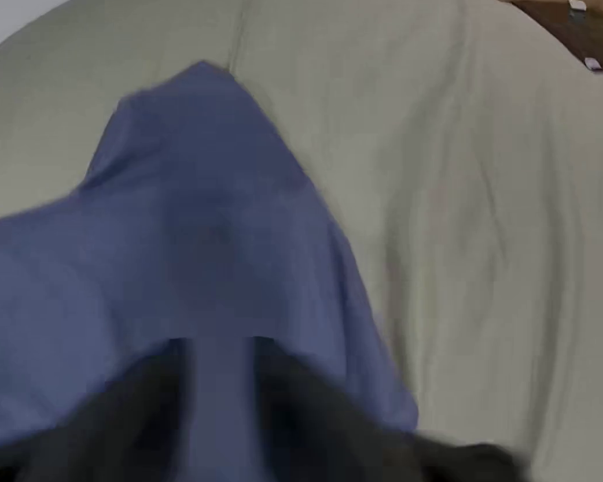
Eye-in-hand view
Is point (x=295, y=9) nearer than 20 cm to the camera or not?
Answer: no
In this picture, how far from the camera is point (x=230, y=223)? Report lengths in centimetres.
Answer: 22.4 cm
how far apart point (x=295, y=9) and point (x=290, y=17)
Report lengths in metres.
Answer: 0.020 m
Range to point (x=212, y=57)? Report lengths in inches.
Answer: 12.5 in
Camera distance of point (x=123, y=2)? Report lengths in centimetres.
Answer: 45.5 cm
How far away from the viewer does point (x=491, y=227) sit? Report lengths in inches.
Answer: 8.3 in
